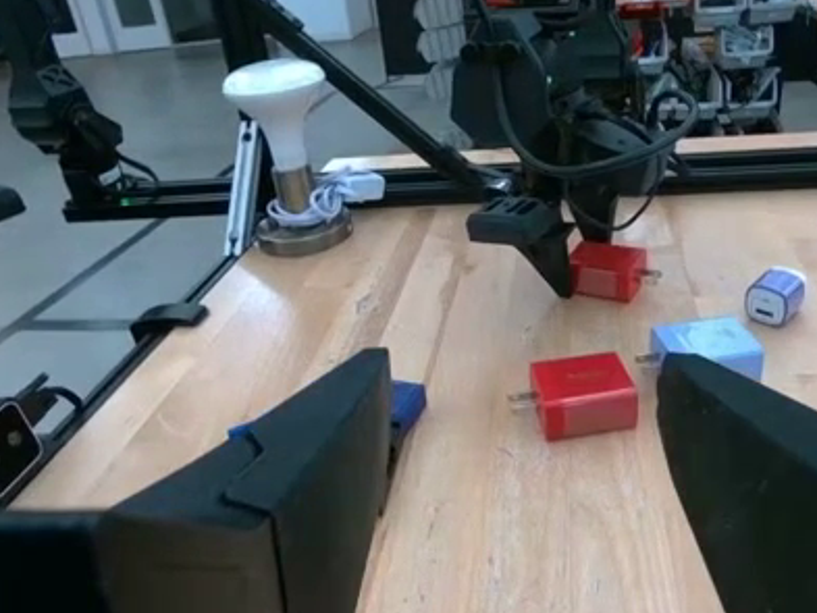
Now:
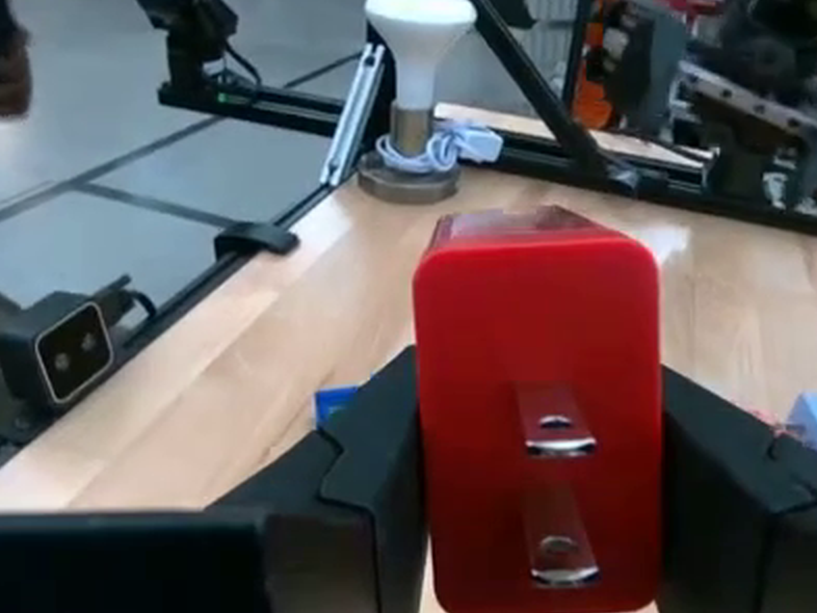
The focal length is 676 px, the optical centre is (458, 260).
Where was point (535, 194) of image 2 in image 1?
[422, 218]
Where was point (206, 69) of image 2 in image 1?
[103, 180]
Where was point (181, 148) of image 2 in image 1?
[126, 261]
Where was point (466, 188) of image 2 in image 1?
[359, 228]
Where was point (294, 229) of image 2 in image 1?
[203, 301]
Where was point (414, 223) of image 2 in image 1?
[315, 269]
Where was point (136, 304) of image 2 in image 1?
[59, 398]
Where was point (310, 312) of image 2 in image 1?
[224, 368]
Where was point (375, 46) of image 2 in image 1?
[248, 123]
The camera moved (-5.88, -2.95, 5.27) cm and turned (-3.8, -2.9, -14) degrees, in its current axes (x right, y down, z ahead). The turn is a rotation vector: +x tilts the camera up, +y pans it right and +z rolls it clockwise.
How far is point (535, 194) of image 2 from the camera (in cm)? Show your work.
Same point in image 1: (422, 218)
Lens distortion: small
Corrected for the turn = (422, 218) rotated by (3.8, 2.9, 14) degrees = (473, 170)
Shift in x = 473 - 535 = -62 px
Pixels from centre = 473 - 458 = 15 px
Depth = (focal length * move right - pixels from centre * move ahead) / shift = (676 * (-5.88) - 15 * 5.27) / (-62) = (-3974.88 - 79.05) / (-62) = -4053.93 / (-62) = 65.4 cm
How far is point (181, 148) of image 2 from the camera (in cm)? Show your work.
Same point in image 1: (126, 261)
Lens distortion: small
Corrected for the turn = (126, 261) rotated by (3.8, 2.9, 14) degrees = (180, 142)
Shift in y = 142 - 148 = -6 px, too small to triangulate
Depth: about 284.7 cm
